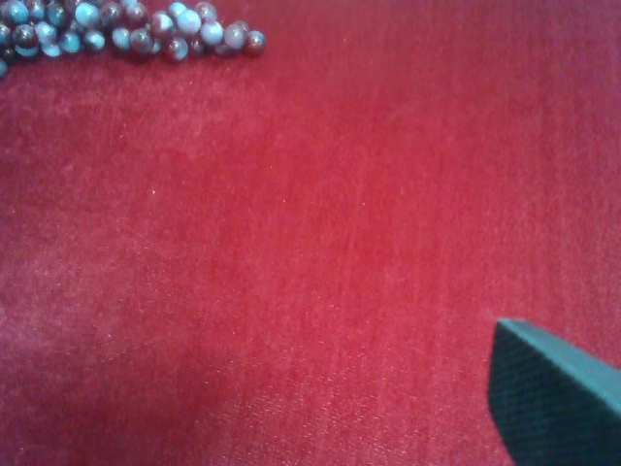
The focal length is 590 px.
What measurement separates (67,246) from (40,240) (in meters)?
0.020

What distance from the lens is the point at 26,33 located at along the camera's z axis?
473mm

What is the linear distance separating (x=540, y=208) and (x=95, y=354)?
0.312 m

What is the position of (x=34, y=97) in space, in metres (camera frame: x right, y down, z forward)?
(-0.224, -0.117, 0.479)

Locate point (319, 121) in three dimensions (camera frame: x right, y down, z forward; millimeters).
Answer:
(3, -95, 461)

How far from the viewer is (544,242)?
0.406 meters

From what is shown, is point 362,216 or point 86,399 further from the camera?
point 362,216

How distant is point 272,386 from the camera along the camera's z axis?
1.180 feet

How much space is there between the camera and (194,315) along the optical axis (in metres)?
0.383

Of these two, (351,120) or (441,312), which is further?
(351,120)

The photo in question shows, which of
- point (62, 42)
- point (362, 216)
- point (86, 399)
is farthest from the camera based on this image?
point (62, 42)

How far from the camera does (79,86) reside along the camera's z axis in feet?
1.585

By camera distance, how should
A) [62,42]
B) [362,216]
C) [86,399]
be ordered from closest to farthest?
1. [86,399]
2. [362,216]
3. [62,42]

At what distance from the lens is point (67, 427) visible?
0.350 m

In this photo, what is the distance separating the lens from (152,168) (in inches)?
17.39

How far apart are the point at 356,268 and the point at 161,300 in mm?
130

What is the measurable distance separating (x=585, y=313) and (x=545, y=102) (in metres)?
0.175

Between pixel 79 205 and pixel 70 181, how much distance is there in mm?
24

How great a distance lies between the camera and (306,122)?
0.460m

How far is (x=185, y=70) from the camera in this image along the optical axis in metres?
0.490

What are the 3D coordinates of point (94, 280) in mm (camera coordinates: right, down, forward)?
(-147, 24, 397)

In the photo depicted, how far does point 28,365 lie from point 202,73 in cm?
25.9
